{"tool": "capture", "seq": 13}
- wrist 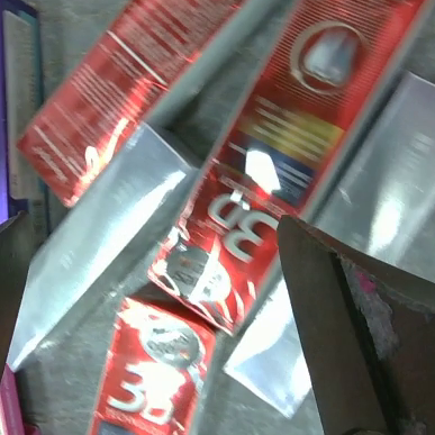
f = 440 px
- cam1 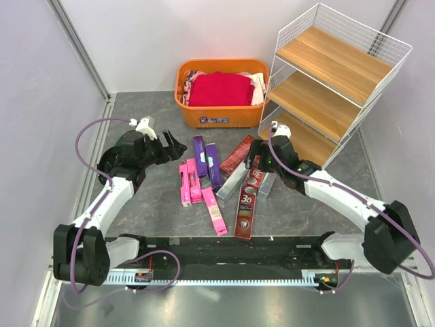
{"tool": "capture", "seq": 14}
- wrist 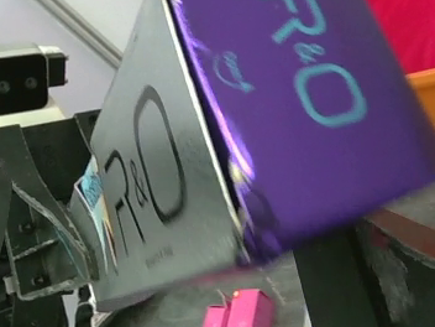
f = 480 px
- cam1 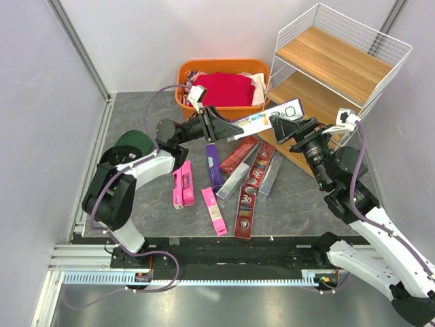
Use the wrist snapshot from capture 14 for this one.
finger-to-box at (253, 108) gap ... 0.081 m.
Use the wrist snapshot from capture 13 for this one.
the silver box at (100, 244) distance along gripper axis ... 0.046 m.
